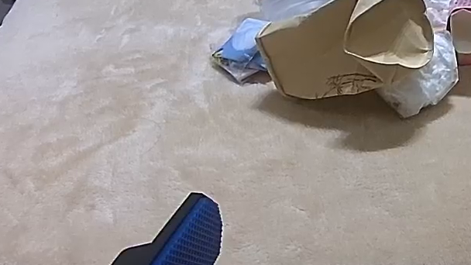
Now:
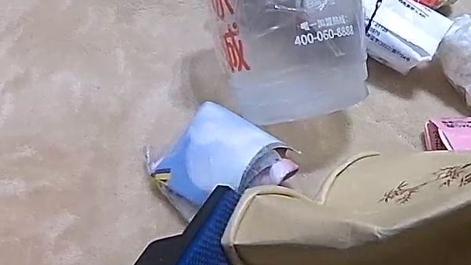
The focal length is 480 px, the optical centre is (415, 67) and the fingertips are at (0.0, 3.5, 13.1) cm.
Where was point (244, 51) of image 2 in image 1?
out of view
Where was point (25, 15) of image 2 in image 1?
[135, 4]
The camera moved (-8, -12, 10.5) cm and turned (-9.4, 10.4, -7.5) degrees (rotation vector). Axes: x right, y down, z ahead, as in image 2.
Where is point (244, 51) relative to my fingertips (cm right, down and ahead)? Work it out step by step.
Same point in image 1: out of view, so can't triangulate
Depth by eye ≈ 18.0 cm
Right of the camera ≈ -6.7 cm
Down from the camera ≈ -0.6 cm
Offset = (right, down, depth) − fingertips = (-6.7, -0.6, 18.0) − (0.0, 3.5, 13.1) = (-6.7, -4.1, 4.9) cm
Would the fingertips close on that exact spot? no
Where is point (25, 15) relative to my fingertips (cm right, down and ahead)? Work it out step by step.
Same point in image 1: (135, 4)
Lens distortion: too large to triangulate
Depth by eye ≈ 20.0 cm
Right of the camera ≈ -21.6 cm
Down from the camera ≈ -2.9 cm
Offset = (right, down, depth) − fingertips = (-21.6, -2.9, 20.0) − (0.0, 3.5, 13.1) = (-21.6, -6.4, 6.9) cm
Would the fingertips close on that exact spot? no
